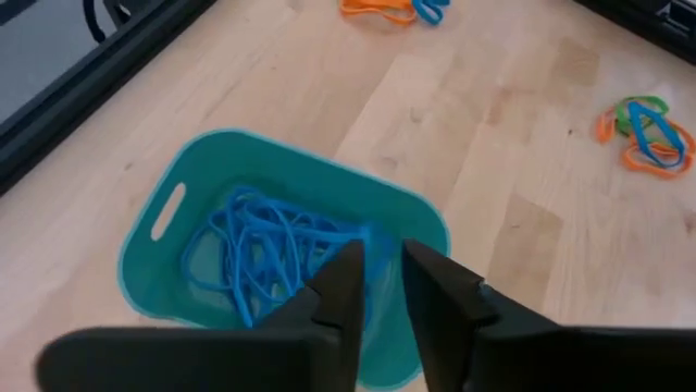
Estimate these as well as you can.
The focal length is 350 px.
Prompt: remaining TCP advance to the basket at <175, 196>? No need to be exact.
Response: Approximately 9 centimetres.

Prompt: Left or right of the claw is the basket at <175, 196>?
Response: For the basket at <175, 196>, it's left.

